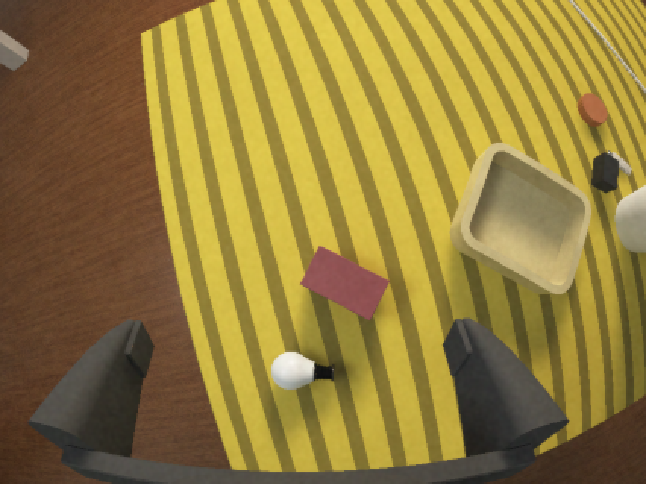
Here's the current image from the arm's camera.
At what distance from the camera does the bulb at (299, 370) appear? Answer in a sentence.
Measured from the camera, the bulb at (299, 370) is 278 millimeters away.
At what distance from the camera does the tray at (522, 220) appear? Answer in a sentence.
Measured from the camera, the tray at (522, 220) is 308 millimeters away.
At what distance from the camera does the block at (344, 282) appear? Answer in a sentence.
Measured from the camera, the block at (344, 282) is 273 millimeters away.
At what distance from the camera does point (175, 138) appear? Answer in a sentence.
Measured from the camera, point (175, 138) is 346 millimeters away.
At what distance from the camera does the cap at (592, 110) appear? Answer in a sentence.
Measured from the camera, the cap at (592, 110) is 306 millimeters away.
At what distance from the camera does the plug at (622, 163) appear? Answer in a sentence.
Measured from the camera, the plug at (622, 163) is 303 millimeters away.
